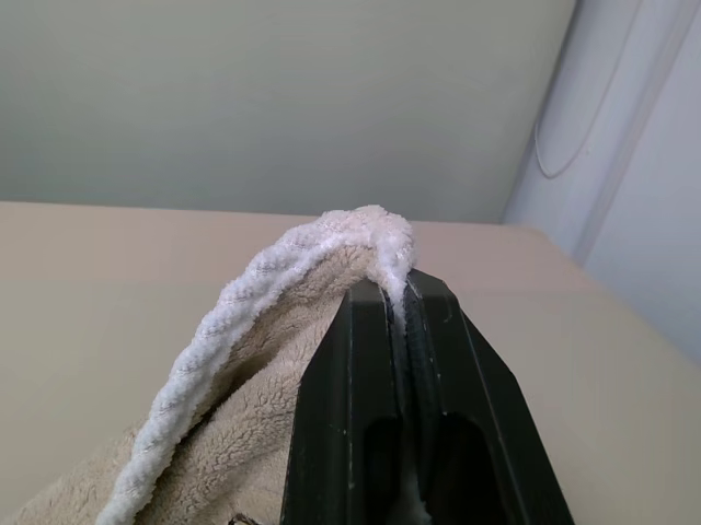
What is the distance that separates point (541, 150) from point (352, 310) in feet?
2.885

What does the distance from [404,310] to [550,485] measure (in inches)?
1.51

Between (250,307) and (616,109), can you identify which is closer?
(250,307)

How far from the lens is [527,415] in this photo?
0.206ft

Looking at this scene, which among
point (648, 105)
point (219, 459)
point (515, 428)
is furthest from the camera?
point (648, 105)

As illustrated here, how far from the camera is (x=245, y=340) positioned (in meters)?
0.095

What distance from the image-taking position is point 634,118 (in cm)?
65.8

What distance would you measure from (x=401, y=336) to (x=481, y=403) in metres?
0.022

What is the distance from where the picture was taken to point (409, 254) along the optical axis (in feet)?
0.303

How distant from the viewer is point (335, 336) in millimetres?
73

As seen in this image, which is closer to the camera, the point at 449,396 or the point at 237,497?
the point at 449,396

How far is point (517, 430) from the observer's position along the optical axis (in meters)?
0.060

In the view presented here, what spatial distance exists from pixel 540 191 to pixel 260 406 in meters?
0.873

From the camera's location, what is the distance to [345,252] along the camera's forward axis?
9.8 cm

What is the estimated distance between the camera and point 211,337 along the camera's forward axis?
8.8cm

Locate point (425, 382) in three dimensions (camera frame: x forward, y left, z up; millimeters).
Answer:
(67, -13, -19)

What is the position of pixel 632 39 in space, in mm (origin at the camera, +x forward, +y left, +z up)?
(655, -442, 341)

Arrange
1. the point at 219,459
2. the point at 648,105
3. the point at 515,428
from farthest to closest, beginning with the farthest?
the point at 648,105 → the point at 219,459 → the point at 515,428

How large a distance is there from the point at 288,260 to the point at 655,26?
779 millimetres

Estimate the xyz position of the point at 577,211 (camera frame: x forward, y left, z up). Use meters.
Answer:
(0.766, -0.416, 0.089)

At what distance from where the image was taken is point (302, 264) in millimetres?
98

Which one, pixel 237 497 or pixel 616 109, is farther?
pixel 616 109
